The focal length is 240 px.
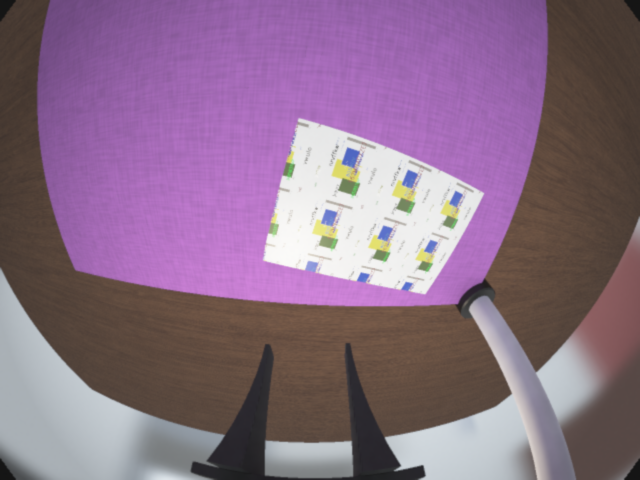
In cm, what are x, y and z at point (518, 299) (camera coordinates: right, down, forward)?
(162.4, 48.7, 145.7)

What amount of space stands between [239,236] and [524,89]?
1.649 ft

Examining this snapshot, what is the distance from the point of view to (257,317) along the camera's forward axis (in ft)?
4.42

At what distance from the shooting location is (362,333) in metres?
1.46

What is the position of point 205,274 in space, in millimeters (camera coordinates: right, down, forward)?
(-191, 58, 369)

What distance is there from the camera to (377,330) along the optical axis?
57.30 inches

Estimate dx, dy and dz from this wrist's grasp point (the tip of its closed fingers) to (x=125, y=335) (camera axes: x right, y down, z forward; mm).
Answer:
(-1690, 771, 1375)

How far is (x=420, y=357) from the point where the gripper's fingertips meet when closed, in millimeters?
1996

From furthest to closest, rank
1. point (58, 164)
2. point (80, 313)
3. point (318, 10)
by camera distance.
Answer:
point (80, 313)
point (58, 164)
point (318, 10)

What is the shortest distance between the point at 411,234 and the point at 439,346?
5.778ft

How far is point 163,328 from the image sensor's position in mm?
1417

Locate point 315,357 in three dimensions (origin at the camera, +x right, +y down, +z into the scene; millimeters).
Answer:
(-32, 842, 1585)

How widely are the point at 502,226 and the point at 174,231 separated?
554mm

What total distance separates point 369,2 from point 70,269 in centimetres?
226.9

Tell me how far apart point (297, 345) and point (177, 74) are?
1577 millimetres

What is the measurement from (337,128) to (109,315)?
7.234 feet

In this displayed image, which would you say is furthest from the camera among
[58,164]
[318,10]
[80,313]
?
[80,313]

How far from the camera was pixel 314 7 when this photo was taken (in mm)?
186

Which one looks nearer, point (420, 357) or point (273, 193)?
point (273, 193)

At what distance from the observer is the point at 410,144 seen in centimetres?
27.8

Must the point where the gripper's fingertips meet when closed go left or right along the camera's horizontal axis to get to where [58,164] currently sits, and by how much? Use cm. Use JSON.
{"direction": "left", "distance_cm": 48.0}

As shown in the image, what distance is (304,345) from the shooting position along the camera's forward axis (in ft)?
4.93

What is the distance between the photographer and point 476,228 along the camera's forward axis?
0.35 meters

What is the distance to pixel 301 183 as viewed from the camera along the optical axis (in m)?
0.30

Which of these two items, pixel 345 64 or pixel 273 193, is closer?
pixel 345 64

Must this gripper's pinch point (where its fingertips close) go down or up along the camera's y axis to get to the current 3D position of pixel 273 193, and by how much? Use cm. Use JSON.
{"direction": "up", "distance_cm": 12.3}
